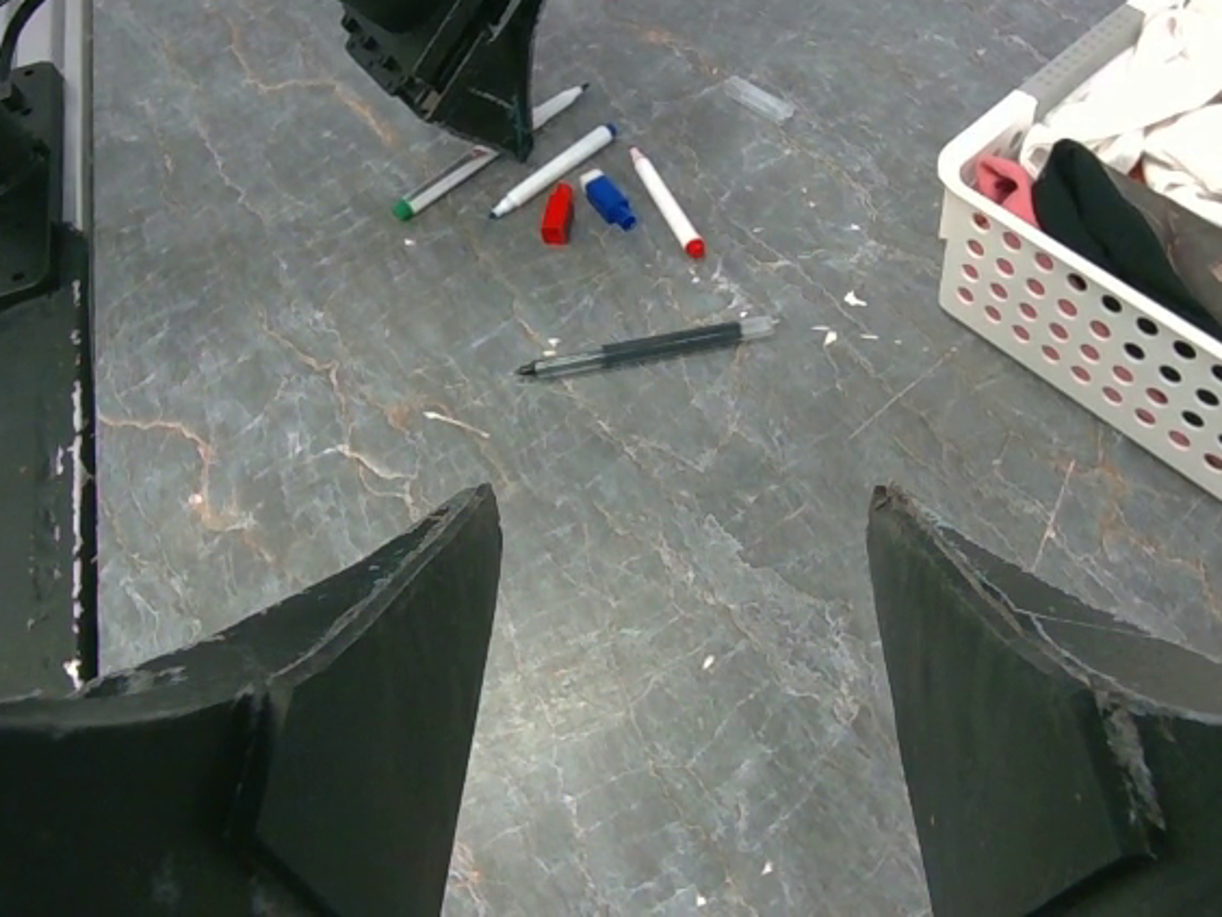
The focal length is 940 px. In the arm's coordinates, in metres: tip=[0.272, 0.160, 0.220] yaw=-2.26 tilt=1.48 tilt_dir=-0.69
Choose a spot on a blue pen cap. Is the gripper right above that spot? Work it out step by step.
Blue pen cap: pixel (605, 196)
Where the gripper would land: (715, 789)
Offset right in the image ≈ -0.051 m
Offset up in the image ≈ 0.279 m
Image right, in the arm's axes = (cos(yaw), sin(yaw)) = (cos(-2.26), sin(-2.26)) = (-0.636, -0.772)
Image up, in the arm's axes = (-sin(yaw), cos(yaw)) = (0.772, -0.636)
Move = offset right · image right + offset up · image up = -0.051 · (-0.636, -0.772) + 0.279 · (0.772, -0.636) = (0.248, -0.138) m
New position = tip + move = (0.272, 0.160) + (0.248, -0.138) = (0.520, 0.022) m
Length of the move = √(0.248² + (-0.138)²) = 0.284 m
Lined up (within 0.02 m)? 0.284 ≥ 0.02, so no
